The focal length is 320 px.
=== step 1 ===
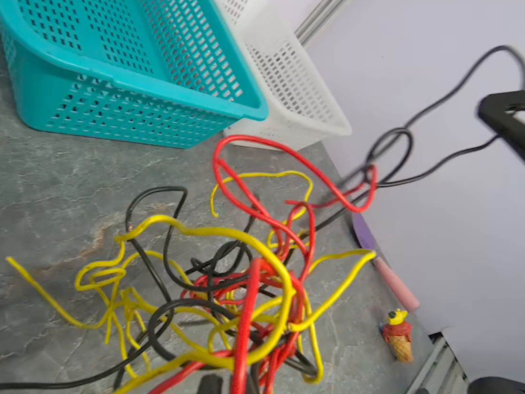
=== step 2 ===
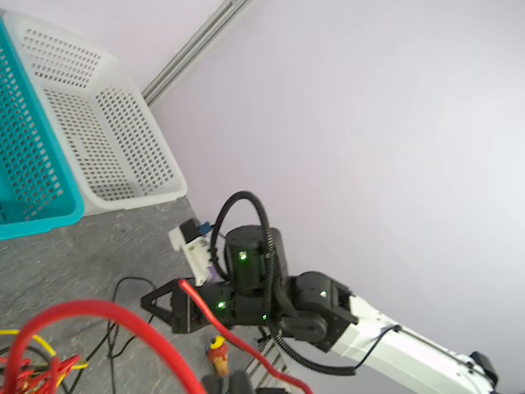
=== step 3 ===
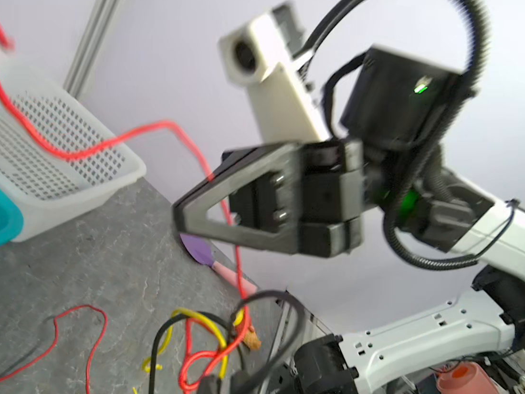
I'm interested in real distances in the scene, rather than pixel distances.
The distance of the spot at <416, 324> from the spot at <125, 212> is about 50.3cm.
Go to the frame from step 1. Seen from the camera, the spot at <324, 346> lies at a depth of 40.8cm.
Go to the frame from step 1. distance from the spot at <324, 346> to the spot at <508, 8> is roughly 66.3cm
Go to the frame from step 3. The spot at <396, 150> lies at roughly 25.6cm from the camera.
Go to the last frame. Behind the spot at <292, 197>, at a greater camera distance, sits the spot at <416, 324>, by 23.8cm.
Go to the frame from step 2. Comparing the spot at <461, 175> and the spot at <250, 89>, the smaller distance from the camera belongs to the spot at <461, 175>.
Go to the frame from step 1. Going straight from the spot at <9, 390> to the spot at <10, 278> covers 6.5cm.
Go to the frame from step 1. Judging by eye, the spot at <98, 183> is 28.2cm from the camera.
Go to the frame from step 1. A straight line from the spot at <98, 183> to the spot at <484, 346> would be 75.2cm long.
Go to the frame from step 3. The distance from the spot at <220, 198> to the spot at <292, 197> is 4.7cm.
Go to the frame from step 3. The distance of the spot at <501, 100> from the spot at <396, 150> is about 51.4cm.
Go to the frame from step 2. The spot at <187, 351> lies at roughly 58.2cm from the camera.
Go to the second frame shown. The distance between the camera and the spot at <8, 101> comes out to 43.8cm.
